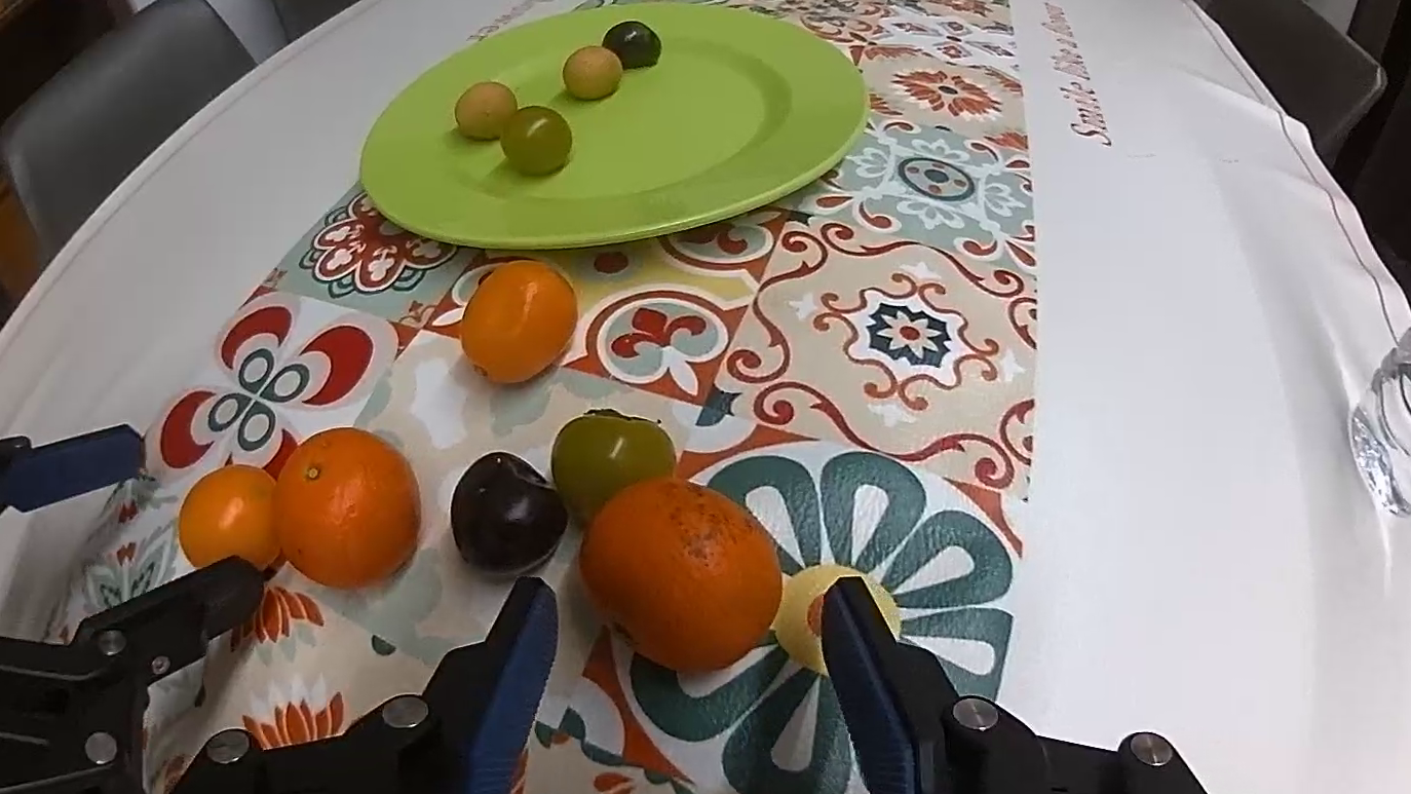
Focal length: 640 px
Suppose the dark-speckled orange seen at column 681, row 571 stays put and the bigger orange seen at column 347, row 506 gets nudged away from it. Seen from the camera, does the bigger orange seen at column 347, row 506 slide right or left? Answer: left
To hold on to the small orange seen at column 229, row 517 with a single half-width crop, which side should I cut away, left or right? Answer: right
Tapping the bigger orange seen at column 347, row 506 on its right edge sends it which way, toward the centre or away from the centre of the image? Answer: away from the centre
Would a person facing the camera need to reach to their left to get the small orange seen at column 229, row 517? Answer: no
